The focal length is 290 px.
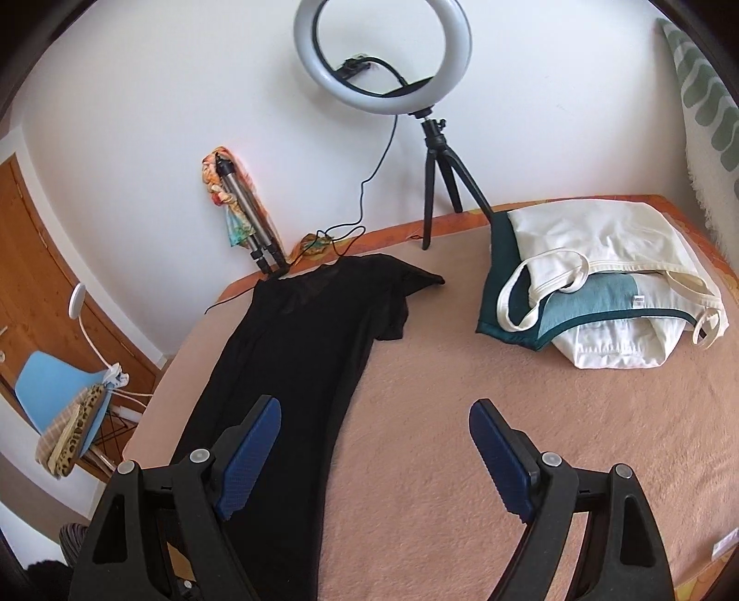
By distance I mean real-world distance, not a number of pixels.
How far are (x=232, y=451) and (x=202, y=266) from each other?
929 millimetres

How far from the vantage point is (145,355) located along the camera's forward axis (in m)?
1.43

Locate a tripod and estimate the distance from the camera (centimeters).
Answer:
(435, 141), 34.7 centimeters

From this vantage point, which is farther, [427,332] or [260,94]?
[260,94]

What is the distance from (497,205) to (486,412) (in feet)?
1.63

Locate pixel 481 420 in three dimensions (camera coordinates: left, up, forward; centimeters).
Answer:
(-4.2, -3.8, 9.9)

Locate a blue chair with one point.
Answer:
(56, 393)

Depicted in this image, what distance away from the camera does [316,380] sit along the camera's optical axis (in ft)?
1.08

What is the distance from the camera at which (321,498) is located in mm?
216

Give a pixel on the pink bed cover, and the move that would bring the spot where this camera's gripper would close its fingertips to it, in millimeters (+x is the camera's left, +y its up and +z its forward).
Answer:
(462, 416), offset (-78, -47, 104)

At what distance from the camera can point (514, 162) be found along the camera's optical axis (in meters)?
0.41

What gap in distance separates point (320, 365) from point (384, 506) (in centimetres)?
19.0

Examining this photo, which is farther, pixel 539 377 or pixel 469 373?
pixel 469 373

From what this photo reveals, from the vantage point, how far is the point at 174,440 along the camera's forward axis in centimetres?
37.3

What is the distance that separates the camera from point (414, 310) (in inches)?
14.00

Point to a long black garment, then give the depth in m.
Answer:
(296, 352), 0.387 m

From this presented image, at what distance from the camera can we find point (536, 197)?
1.445ft

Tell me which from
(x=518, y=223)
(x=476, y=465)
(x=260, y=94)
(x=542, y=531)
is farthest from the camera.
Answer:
(x=260, y=94)

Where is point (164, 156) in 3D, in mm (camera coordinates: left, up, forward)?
(559, 442, 510)

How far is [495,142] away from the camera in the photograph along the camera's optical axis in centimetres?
38.9

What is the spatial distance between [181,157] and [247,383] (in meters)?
0.60
